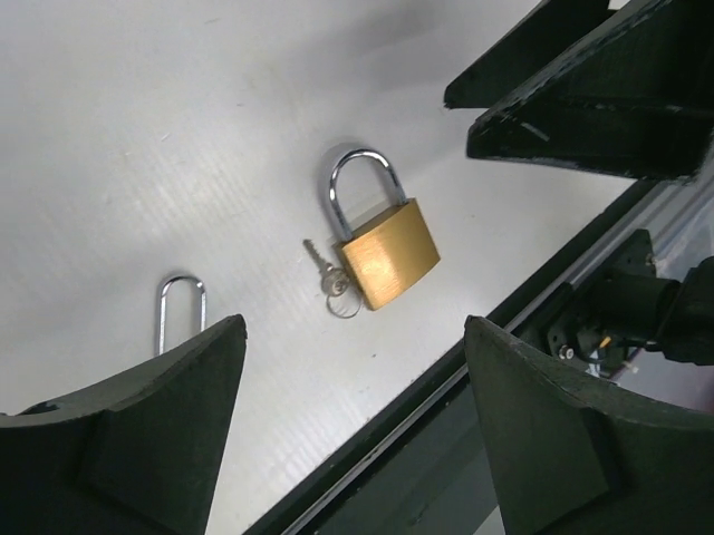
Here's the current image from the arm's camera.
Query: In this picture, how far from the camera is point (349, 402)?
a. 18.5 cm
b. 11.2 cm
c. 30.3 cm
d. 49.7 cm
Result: c
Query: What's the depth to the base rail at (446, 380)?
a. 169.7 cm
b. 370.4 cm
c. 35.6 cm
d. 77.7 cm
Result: c
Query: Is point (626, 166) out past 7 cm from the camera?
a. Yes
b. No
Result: a
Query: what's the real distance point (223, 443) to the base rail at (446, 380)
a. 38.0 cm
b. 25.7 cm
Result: b
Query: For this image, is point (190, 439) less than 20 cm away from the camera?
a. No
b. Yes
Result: b
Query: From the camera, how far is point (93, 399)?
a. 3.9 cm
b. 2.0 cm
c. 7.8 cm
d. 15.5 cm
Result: c
